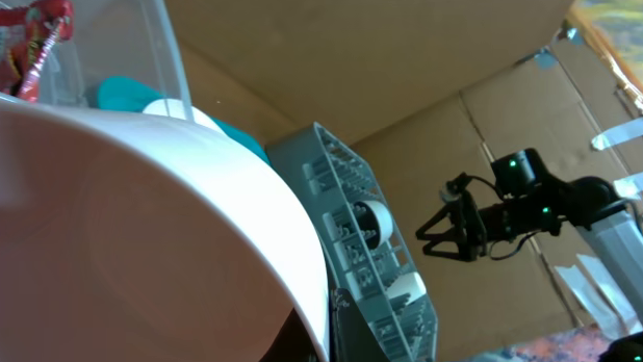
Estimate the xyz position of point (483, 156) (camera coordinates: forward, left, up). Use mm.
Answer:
(1122, -543, 82)

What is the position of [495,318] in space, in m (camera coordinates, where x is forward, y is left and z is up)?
(1.065, -0.560, -0.443)

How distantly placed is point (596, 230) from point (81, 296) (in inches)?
23.42

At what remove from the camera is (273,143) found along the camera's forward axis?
2.077 ft

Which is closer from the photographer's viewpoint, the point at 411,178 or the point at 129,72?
the point at 129,72

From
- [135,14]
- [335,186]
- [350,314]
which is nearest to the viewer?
[350,314]

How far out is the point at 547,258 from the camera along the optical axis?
1.044 metres

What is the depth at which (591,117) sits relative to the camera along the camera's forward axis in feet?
3.403

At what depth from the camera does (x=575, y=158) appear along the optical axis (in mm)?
1039

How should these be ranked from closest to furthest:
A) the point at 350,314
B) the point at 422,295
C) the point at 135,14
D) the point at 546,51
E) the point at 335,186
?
the point at 350,314 → the point at 135,14 → the point at 335,186 → the point at 422,295 → the point at 546,51

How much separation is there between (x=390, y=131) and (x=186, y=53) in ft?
2.798

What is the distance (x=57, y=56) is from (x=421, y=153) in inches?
42.23

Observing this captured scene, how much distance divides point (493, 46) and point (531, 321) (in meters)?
0.842

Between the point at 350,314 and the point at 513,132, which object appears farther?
the point at 513,132

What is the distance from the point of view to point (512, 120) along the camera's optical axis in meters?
1.108

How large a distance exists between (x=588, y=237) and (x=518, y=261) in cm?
64.8

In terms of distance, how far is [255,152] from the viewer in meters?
0.544

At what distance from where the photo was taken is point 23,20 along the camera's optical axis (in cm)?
21.7

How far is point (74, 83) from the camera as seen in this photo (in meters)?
0.281

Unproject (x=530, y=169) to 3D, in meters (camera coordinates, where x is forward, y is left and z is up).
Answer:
(0.517, -0.325, 0.019)

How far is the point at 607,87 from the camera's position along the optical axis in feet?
3.393

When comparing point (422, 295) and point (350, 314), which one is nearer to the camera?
point (350, 314)

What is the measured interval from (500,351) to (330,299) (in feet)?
4.071
